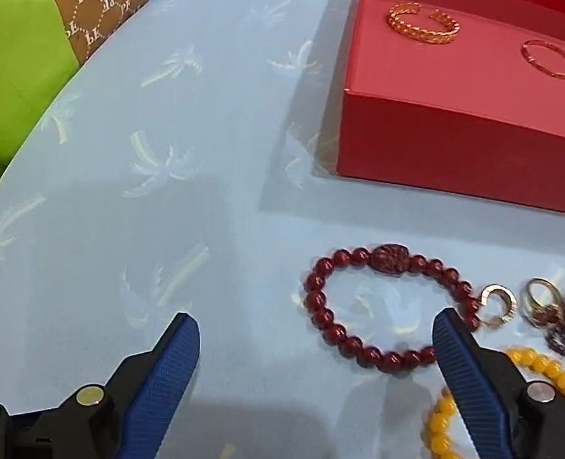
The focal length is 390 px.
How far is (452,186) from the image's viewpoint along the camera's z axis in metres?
0.173

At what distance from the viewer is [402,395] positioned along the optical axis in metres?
0.130

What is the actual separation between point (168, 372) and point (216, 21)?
279 millimetres

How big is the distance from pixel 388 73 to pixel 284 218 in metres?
0.131

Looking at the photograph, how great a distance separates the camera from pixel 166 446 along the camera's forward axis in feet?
0.397

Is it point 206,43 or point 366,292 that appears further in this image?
point 206,43

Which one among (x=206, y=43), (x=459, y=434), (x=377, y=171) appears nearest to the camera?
(x=459, y=434)

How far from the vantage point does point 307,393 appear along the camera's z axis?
0.132 meters

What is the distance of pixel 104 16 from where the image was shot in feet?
0.898

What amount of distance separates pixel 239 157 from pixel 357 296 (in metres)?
0.091

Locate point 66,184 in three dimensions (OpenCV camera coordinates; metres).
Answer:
(-0.118, -0.023, 0.189)

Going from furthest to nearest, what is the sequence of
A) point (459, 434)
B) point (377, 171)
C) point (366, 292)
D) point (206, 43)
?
point (206, 43), point (377, 171), point (366, 292), point (459, 434)

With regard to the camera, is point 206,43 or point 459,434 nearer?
point 459,434

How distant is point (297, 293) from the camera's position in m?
0.154

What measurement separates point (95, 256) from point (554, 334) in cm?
20.7

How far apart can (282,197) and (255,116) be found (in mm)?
60

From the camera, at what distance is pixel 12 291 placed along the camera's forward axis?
153 millimetres

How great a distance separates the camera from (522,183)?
0.158 metres

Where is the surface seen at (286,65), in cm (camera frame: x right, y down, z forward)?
(0.2, -10.8, 24.3)

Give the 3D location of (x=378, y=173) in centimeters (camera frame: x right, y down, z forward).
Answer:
(4.5, -2.6, 17.7)

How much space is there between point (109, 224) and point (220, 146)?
0.229 feet

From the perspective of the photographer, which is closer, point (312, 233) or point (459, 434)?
point (459, 434)

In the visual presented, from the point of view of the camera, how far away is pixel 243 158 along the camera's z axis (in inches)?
7.67
